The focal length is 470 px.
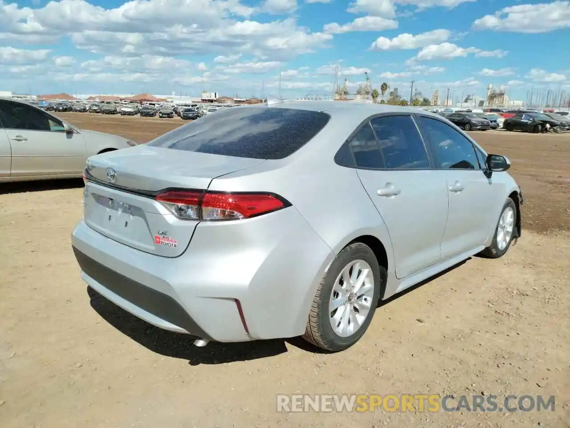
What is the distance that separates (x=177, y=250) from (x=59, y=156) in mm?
6483

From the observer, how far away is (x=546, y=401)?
9.00ft

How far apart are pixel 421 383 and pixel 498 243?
285cm

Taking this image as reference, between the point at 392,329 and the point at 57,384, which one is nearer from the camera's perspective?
the point at 57,384

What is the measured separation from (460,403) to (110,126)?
33112 millimetres

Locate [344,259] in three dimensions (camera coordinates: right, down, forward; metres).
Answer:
(0.37, 0.29, 2.92)

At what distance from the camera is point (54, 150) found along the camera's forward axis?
7.95 meters

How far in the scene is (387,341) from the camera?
3.37 meters

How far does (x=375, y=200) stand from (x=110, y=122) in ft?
129

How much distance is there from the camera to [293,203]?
2652mm

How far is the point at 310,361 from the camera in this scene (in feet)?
10.1

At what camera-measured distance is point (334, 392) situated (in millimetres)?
2762

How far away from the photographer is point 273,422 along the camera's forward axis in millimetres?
2510

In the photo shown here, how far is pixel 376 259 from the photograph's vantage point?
3.26 meters

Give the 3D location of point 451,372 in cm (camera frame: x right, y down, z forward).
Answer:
(106, 102, 299)

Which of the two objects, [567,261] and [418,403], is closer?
[418,403]

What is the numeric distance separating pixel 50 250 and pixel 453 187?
4.15 meters

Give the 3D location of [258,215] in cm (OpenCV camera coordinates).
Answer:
(-15, 1, 252)

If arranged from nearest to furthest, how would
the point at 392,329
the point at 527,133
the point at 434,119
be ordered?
the point at 392,329 < the point at 434,119 < the point at 527,133

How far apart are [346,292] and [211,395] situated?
1060 millimetres

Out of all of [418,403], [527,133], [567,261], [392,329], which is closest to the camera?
[418,403]

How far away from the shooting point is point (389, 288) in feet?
11.4

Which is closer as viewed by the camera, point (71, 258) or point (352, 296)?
point (352, 296)
